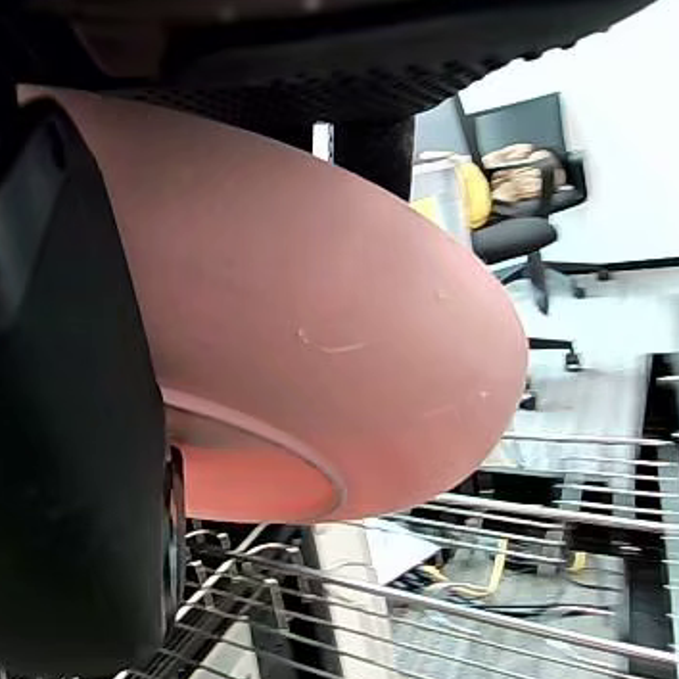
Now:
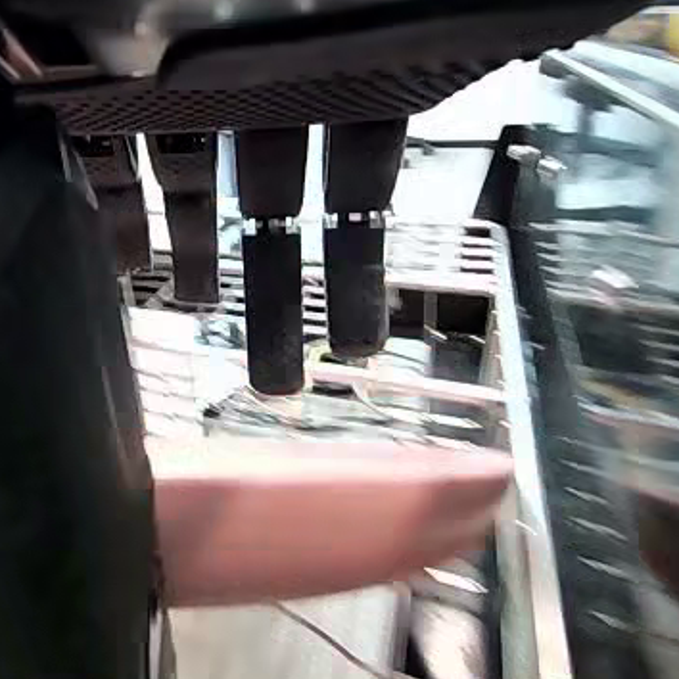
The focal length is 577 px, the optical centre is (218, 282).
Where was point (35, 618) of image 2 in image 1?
on the gripper
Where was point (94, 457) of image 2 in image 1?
on the gripper
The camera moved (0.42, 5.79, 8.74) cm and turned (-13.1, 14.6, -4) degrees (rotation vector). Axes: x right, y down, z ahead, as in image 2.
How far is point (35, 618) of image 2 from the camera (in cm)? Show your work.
In image 1: it moves with the camera, so can't triangulate
Depth by eye ≈ 6.1 cm
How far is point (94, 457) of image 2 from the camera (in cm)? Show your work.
In image 1: it moves with the camera, so can't triangulate
Depth by eye ≈ 6.2 cm
